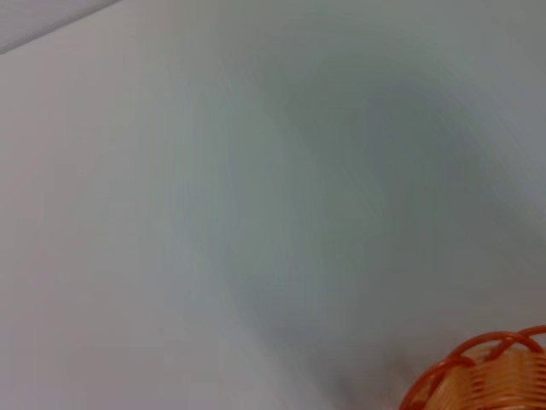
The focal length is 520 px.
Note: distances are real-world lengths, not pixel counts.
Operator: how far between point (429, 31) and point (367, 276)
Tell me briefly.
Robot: About 0.157 meters.
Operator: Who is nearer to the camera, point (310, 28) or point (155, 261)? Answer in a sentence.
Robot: Point (155, 261) is closer to the camera.
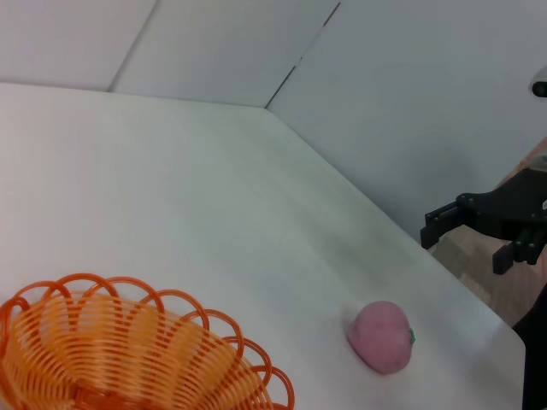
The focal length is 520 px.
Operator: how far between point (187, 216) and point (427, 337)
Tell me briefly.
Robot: About 0.307 meters.
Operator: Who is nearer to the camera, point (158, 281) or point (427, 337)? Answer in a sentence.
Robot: Point (158, 281) is closer to the camera.
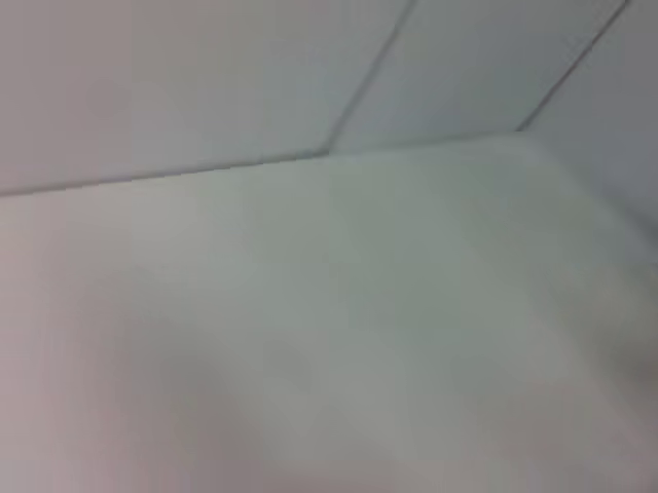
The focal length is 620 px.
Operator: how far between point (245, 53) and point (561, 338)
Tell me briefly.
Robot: About 0.363 meters.
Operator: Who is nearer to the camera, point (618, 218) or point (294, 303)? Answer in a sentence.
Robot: Point (294, 303) is closer to the camera.
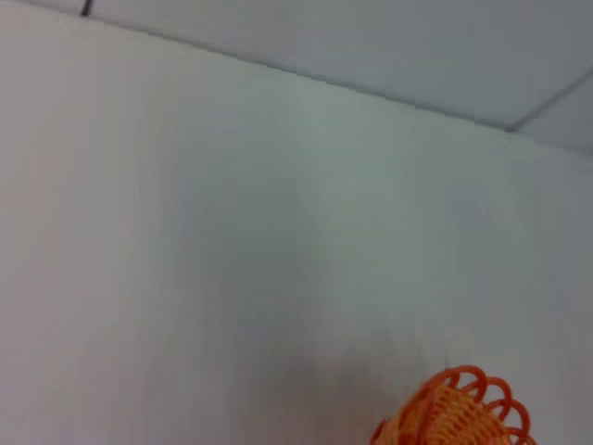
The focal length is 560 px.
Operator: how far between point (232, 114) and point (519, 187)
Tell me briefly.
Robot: About 0.270 meters.
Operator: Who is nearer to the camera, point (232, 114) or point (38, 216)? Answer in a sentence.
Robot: Point (38, 216) is closer to the camera.
